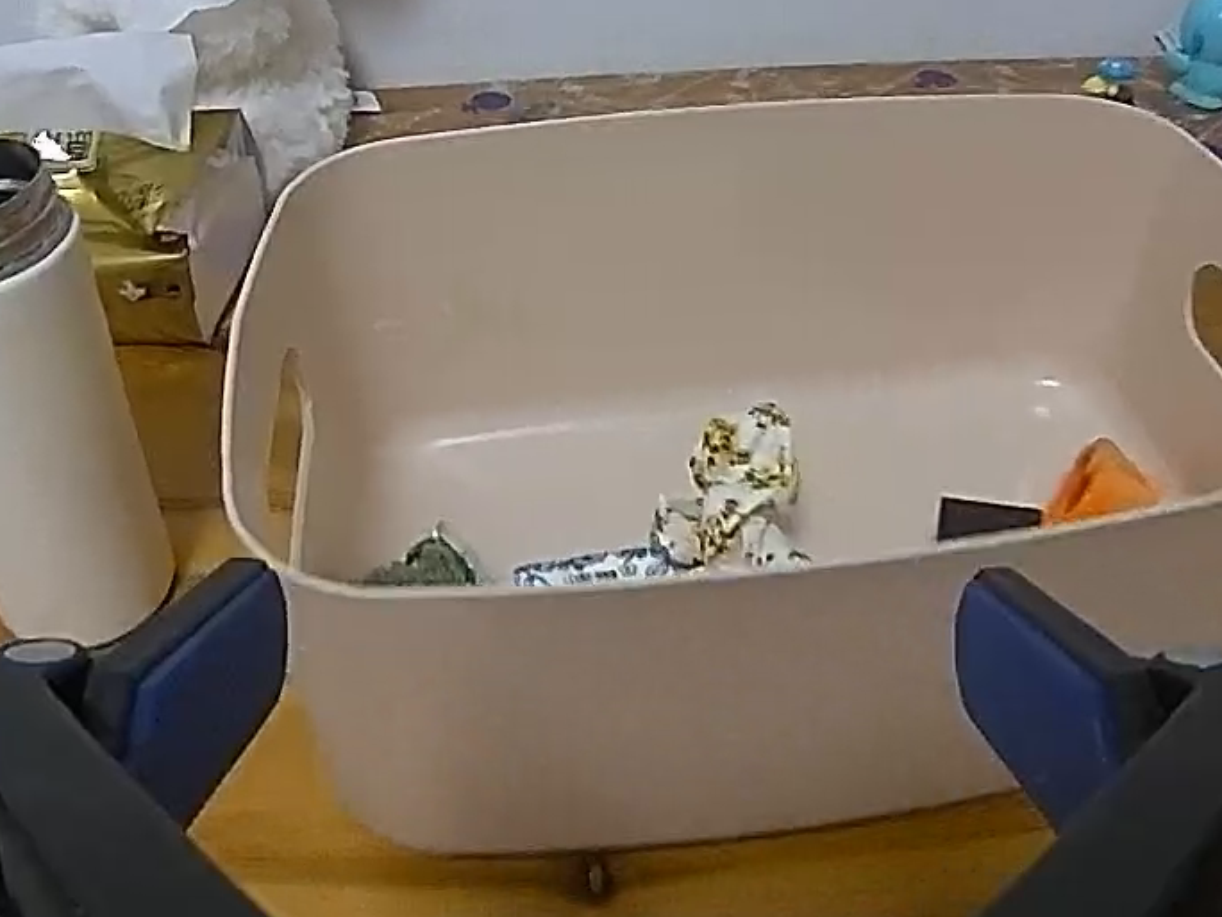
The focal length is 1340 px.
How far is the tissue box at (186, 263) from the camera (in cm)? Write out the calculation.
Real size ≈ 8.4 cm
Opposite edges: (151, 145), (209, 341)
Apparent size = sqrt((209 - 151)^2 + (341 - 145)^2) = 204 px
Distance from the camera = focal length * real size / apparent size = 1340 * 8.4 / 204 = 55.2 cm
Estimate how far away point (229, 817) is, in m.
0.335
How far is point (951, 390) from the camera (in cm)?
48.1
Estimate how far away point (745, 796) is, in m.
0.304
